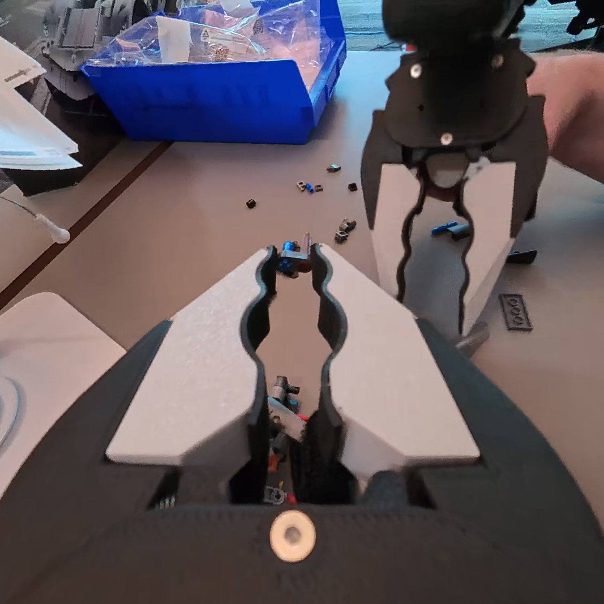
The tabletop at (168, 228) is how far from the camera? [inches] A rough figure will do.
It's about 15 inches away.
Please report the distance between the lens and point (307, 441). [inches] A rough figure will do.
I'd estimate 9 inches.
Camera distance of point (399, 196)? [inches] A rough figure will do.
Depth: 9 inches.
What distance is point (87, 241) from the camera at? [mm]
Around 389 millimetres.
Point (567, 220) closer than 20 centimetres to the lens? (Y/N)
N
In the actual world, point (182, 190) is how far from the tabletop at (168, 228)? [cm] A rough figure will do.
Best guess: 7 centimetres.
